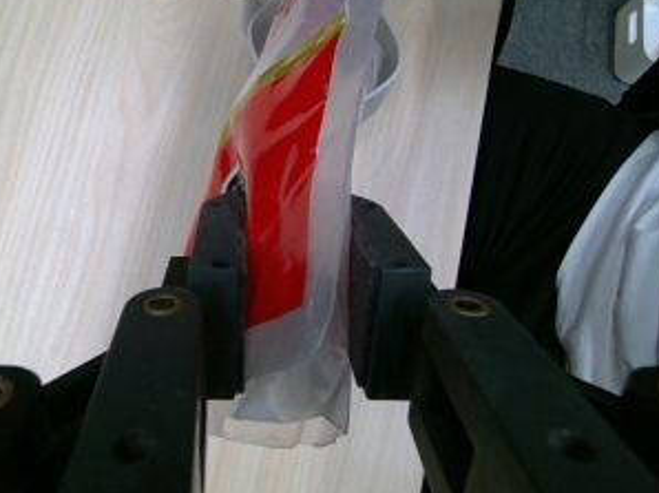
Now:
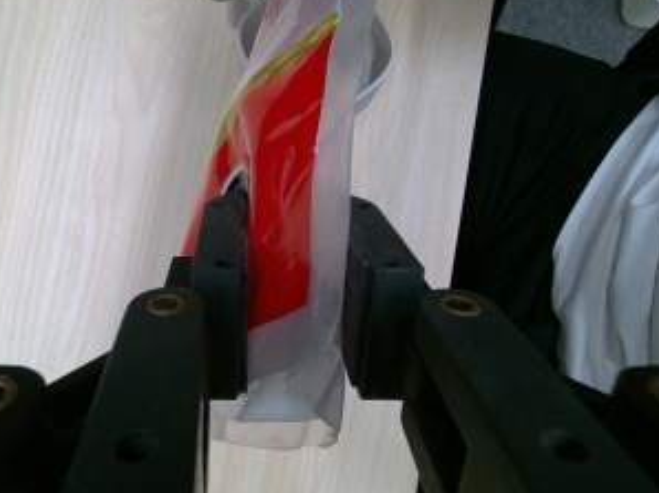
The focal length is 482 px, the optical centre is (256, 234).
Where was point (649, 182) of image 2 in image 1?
[652, 208]
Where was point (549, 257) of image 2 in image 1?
[552, 285]
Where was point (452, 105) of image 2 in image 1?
[456, 123]
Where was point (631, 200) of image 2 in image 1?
[635, 225]
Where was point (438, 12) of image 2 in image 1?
[444, 35]
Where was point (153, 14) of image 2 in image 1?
[166, 23]
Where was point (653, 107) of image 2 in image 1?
[652, 141]
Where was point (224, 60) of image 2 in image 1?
[232, 69]
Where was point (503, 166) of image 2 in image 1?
[505, 192]
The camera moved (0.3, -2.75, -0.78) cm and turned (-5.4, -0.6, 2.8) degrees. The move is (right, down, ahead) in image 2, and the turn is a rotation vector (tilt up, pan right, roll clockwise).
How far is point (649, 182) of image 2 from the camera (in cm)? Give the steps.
Same point in image 1: (652, 208)
Lens distortion: small
Without the rotation = (652, 208) rotated by (5.4, 0.6, -2.8) degrees = (662, 142)
Parallax in y = 142 − 182 = -40 px
Pixels from centre = 142 − 234 = -92 px
Depth = (focal length × move down − pixels from centre × move ahead) ÷ parallax = (482 × (-2.75) − (-92) × (-0.78)) ÷ (-40) = (-1325.5 − 71.76) ÷ (-40) = -1397.26 ÷ (-40) = 34.9 cm
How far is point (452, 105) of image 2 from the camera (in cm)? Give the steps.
Same point in image 1: (456, 123)
Lens distortion: small
Without the rotation = (456, 123) rotated by (5.4, 0.6, -2.8) degrees = (461, 63)
Parallax in y = 63 − 105 = -42 px
Pixels from centre = 63 − 234 = -171 px
Depth = (focal length × move down − pixels from centre × move ahead) ÷ parallax = (482 × (-2.75) − (-171) × (-0.78)) ÷ (-42) = (-1325.5 − 133.38) ÷ (-42) = -1458.88 ÷ (-42) = 34.7 cm
